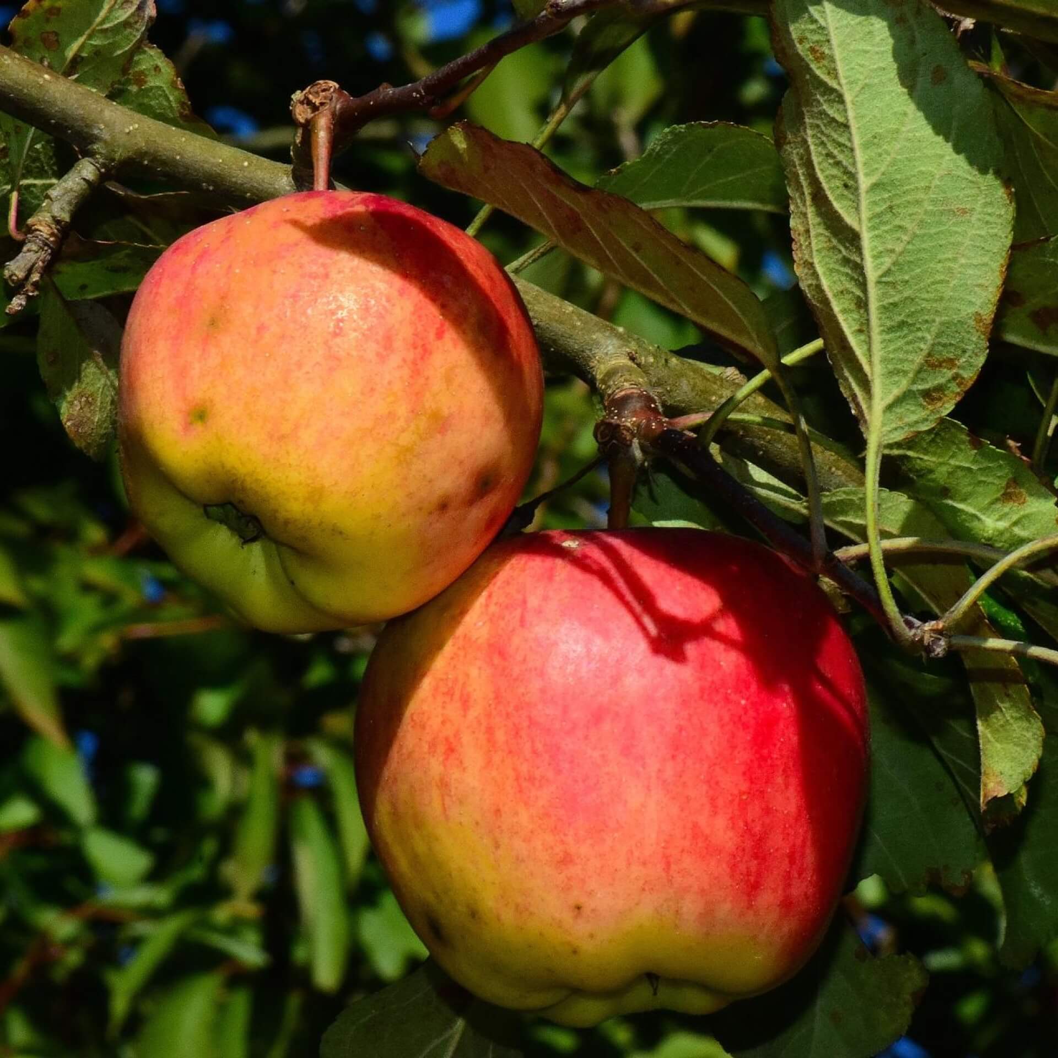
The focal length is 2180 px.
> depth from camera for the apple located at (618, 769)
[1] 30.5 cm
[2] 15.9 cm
1
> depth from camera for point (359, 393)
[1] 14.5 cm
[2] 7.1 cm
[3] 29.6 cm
3
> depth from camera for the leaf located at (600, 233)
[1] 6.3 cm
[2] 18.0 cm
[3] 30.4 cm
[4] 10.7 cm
3
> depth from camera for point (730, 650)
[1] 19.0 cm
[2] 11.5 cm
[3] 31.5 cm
3
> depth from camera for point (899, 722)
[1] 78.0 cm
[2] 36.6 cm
2
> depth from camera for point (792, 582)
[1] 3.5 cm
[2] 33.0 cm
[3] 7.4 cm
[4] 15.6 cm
2
